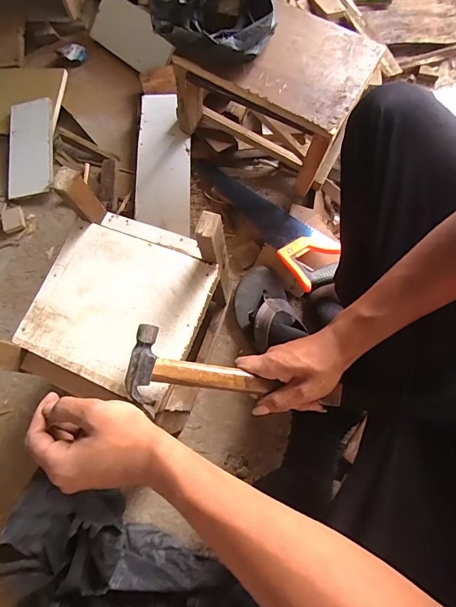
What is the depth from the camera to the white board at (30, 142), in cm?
90.4
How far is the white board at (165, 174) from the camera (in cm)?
84.9
